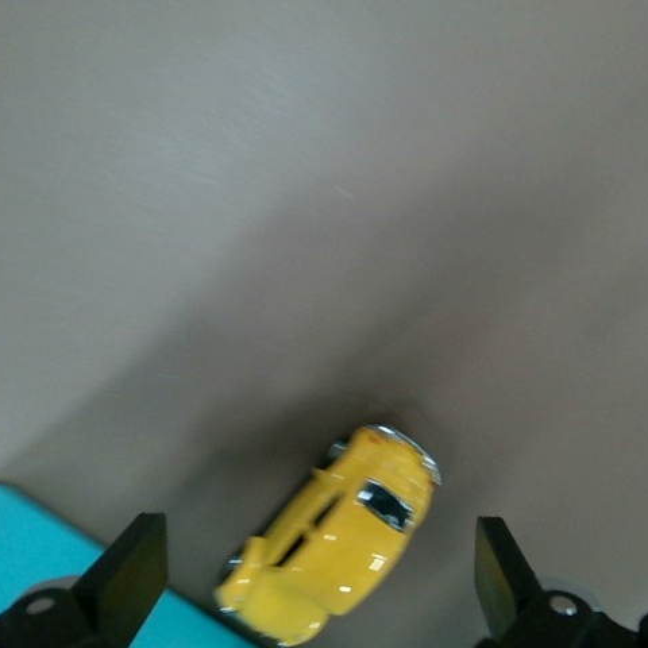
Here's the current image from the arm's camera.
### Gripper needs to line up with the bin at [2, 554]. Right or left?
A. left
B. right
A. left

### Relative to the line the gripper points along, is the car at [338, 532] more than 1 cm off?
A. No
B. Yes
B. Yes

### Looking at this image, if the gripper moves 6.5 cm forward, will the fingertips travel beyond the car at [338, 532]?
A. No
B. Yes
B. Yes

